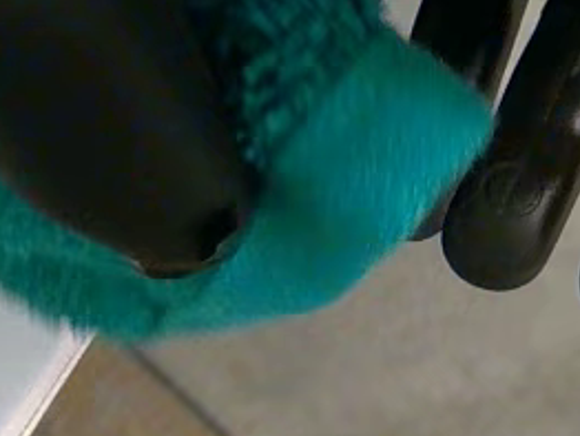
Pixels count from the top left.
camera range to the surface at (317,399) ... 105.6 cm
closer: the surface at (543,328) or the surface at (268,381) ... The surface at (543,328)
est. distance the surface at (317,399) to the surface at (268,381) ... 6.3 cm
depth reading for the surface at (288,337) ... 101.0 cm
